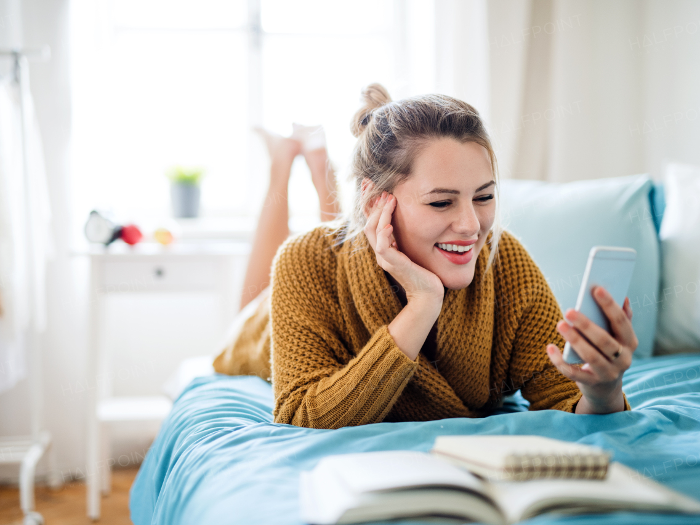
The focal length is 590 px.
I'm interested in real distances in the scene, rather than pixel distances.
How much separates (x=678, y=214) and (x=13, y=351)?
6.05 feet

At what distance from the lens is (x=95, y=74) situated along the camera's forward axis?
228 cm

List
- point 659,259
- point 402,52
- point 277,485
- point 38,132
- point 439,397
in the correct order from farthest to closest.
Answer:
point 402,52 > point 38,132 > point 659,259 > point 439,397 > point 277,485

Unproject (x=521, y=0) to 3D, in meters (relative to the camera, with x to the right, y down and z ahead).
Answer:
(0.65, -0.99, 2.25)

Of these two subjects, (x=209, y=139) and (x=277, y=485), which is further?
(x=209, y=139)

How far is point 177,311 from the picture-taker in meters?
2.38

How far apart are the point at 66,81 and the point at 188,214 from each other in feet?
2.11

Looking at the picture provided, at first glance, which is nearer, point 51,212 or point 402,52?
point 51,212

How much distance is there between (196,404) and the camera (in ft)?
3.72

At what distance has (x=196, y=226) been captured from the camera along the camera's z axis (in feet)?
7.92

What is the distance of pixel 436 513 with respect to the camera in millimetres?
559

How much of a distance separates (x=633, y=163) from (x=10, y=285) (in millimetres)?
2214

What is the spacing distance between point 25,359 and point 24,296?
0.43 meters

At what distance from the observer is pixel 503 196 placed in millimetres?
1690

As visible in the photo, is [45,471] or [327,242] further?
[45,471]

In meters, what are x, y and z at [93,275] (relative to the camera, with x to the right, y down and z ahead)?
(-0.82, 0.04, 1.88)

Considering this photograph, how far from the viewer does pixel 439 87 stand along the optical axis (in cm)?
222

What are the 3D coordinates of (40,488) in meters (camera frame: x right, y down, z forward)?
(-1.11, 0.81, 2.10)

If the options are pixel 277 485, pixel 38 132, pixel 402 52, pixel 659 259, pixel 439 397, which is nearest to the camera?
pixel 277 485

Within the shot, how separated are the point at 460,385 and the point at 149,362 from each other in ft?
5.35

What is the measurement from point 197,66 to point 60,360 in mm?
1339

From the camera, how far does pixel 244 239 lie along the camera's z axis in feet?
7.93

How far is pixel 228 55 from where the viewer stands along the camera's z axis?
8.39 feet
